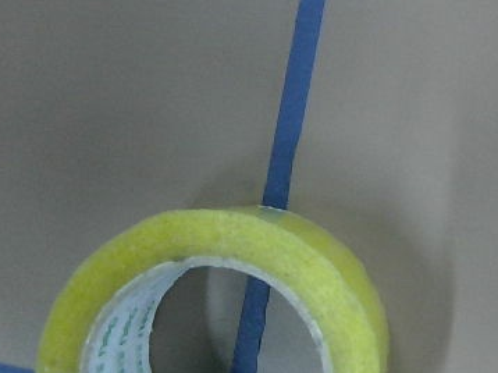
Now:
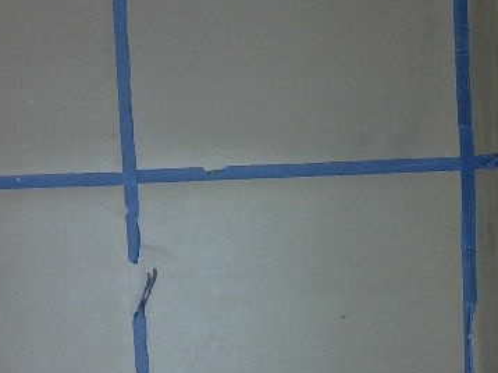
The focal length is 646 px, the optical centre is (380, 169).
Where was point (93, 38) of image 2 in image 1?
[228, 153]
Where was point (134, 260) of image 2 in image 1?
out of view
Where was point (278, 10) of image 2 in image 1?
out of view
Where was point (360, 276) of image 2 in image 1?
out of view
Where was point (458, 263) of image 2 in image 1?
out of view
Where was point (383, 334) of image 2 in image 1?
out of view
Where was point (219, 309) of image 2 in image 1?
out of view
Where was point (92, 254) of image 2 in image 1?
out of view
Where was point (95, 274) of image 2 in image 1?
out of view
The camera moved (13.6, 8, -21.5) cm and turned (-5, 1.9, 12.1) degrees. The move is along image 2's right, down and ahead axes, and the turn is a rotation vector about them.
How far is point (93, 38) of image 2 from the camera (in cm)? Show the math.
Match in image 1: (228, 153)
Lens distortion: small
Without the rotation = (228, 153) rotated by (5, -1.9, -12.1) degrees = (199, 131)
Shift in x = 199 - 93 = 106 px
Pixels from centre = 199 - 380 = -181 px
Depth = (focal length · move right - pixels from centre · move ahead) / shift = (646 · 13.6 - (-181) · (-21.5)) / 106 = (8785.6 - 3891.5) / 106 = 4894.1 / 106 = 46.2 cm
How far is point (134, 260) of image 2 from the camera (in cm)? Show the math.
Match in image 1: out of view, so can't triangulate
Depth ≈ 47.5 cm
